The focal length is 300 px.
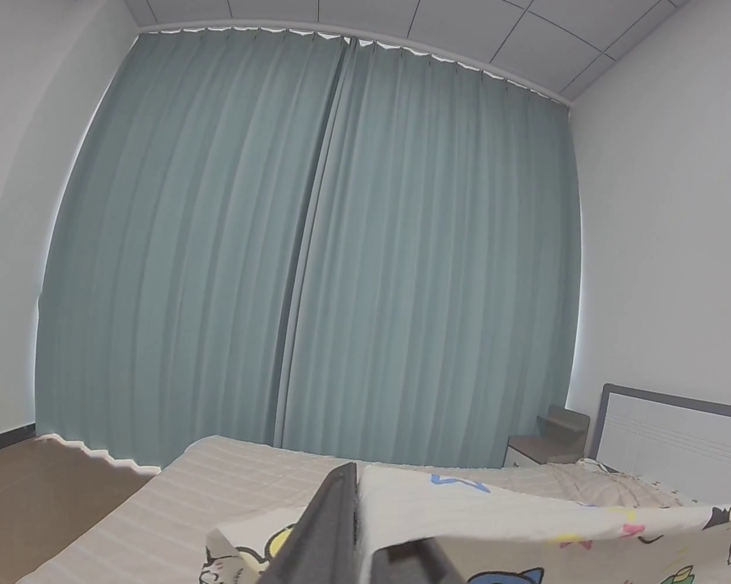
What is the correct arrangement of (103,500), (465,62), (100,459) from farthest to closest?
(465,62) > (100,459) > (103,500)

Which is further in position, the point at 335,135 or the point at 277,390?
the point at 335,135

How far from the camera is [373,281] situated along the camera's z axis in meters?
1.57

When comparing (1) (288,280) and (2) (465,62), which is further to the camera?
(2) (465,62)

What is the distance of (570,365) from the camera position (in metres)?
1.67

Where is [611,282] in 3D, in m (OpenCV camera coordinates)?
(1.435, -0.082, 1.478)

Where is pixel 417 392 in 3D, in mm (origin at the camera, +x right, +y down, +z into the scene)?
(277, 528, 1531)

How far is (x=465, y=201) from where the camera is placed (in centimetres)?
169.9

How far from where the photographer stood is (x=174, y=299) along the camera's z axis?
4.647 feet

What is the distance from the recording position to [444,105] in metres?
1.78

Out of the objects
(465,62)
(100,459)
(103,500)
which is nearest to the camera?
(103,500)

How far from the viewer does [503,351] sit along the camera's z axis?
1.63m

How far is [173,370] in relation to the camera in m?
1.38

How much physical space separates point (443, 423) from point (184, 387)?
139.3cm

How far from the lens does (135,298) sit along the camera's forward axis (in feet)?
4.55

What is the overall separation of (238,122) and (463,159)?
1344 mm

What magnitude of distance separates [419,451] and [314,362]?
0.75m

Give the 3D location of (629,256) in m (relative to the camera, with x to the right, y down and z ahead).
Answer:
(1.467, -0.225, 1.360)

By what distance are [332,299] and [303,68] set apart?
148.1 cm

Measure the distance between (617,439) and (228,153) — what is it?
8.461 ft

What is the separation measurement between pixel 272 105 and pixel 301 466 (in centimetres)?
189.3

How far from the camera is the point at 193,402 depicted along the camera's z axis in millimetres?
1368

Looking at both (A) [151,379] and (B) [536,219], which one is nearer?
(A) [151,379]
